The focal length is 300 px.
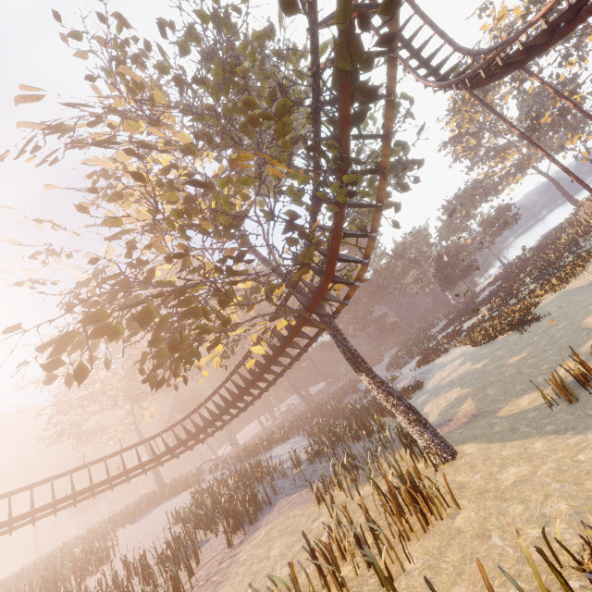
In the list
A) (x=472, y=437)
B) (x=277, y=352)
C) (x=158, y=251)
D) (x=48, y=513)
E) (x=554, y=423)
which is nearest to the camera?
(x=158, y=251)

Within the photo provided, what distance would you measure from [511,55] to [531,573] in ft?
51.5

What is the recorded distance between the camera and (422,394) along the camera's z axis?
20.7 meters

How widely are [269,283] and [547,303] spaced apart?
2079cm

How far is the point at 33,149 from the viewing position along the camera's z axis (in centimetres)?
823

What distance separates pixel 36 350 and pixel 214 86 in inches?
314

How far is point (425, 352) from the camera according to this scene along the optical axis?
33.1 meters

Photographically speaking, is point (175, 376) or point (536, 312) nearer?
point (175, 376)

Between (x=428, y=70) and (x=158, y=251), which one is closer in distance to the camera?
(x=158, y=251)

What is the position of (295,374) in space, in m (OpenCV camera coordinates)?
(-0.10, 17.26, 65.38)

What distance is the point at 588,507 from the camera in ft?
18.3

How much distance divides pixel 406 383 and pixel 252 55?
2649cm

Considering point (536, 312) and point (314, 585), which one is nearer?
point (314, 585)

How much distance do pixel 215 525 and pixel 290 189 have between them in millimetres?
15244

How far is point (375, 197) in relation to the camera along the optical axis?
39.8 feet

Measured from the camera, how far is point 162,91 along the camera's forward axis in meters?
14.4

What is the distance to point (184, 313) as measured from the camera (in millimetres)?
8297

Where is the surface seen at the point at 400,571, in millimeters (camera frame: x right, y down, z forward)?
(2218, 5814, 6254)

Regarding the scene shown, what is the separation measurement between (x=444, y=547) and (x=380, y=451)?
317 inches

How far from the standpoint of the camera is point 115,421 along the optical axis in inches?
2483

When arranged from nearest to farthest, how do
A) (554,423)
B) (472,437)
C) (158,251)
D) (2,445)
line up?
(158,251) < (554,423) < (472,437) < (2,445)

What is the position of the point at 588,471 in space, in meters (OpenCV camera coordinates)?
(6.37, 3.81, 6.44)

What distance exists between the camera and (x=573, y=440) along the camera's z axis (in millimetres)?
7699
